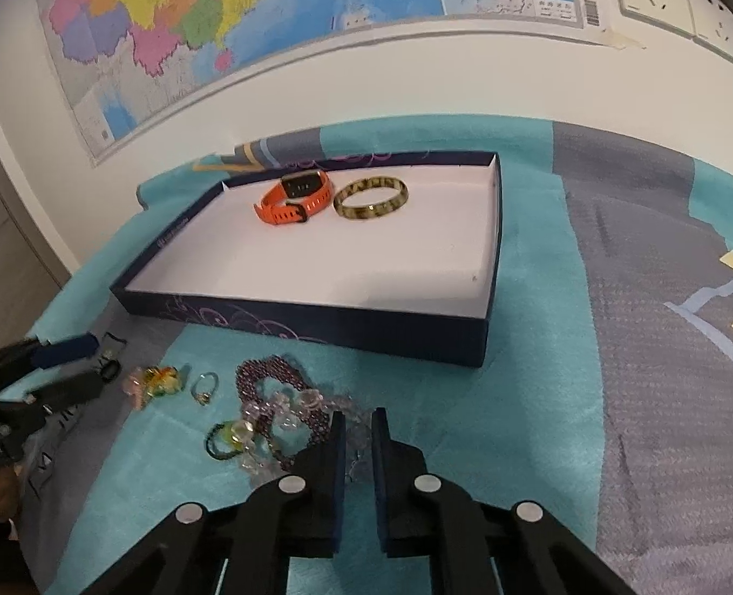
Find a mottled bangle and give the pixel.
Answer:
[371, 198]

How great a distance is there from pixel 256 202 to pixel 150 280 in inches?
5.41

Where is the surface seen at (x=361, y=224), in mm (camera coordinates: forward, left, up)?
(245, 3, 55)

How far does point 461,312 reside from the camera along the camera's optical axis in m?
0.165

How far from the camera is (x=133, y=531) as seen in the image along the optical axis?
104mm

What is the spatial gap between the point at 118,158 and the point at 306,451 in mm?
746

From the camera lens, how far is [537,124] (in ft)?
0.867

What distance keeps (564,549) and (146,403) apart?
0.220 metres

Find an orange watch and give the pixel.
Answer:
(295, 198)

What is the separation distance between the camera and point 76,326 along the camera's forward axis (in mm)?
271

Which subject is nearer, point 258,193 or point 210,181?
point 258,193

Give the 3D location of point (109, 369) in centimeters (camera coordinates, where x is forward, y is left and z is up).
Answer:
(19.8, 20.3, -4.9)

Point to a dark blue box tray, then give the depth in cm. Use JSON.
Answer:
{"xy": [365, 338], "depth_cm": 15.1}

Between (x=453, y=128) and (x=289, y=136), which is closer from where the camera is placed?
(x=453, y=128)

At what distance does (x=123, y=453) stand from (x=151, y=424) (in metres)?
0.029

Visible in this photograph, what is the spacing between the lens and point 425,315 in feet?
0.417

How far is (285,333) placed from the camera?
6.77 inches

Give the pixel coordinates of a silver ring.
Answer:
(203, 388)

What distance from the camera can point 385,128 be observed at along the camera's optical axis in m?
0.327

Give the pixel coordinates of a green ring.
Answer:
[226, 439]

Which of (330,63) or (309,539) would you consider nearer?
(309,539)

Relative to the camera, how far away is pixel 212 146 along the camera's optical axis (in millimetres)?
436
